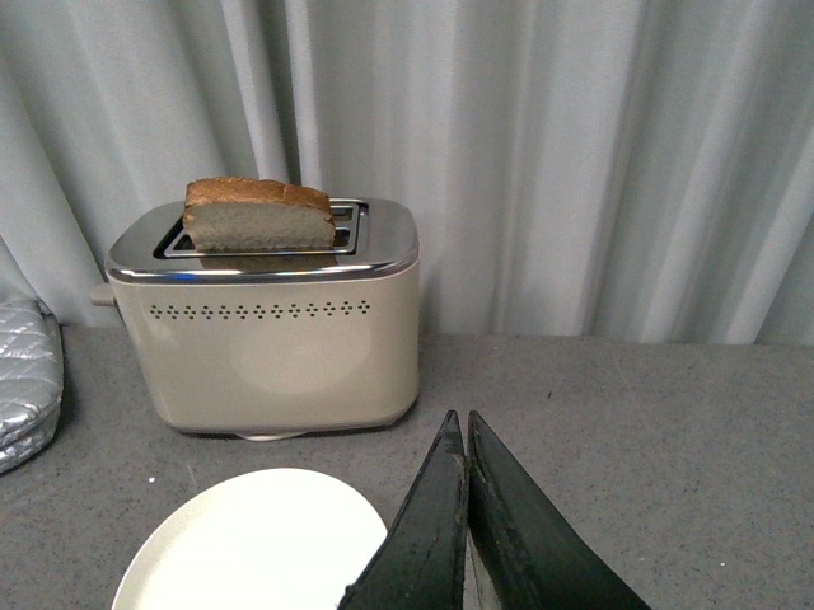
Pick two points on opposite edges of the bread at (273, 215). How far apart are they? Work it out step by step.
Actual span ≈ 9.9 cm
Edge pixels: (183, 215), (332, 215)
Apparent span = 332 − 183 = 149 px
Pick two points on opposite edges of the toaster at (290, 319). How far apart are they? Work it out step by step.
Actual span ≈ 23.8 cm
Edge pixels: (124, 323), (419, 316)
Apparent span = √((419 − 124)² + (323 − 316)²) = 295 px
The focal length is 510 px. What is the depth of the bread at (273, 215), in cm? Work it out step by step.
Depth = focal length × actual span ÷ apparent span = 510 × 9.9 ÷ 149 = 33.9 cm
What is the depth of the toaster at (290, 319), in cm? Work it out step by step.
Depth = focal length × actual span ÷ apparent span = 510 × 23.8 ÷ 295 = 41.1 cm
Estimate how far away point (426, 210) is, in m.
0.571
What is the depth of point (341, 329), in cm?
40.2
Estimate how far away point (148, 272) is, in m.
0.372
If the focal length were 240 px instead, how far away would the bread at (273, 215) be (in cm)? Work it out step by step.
Depth = focal length × actual span ÷ apparent span = 240 × 9.9 ÷ 149 = 15.9 cm
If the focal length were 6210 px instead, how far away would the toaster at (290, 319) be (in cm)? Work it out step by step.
Depth = focal length × actual span ÷ apparent span = 6210 × 23.8 ÷ 295 = 501.0 cm
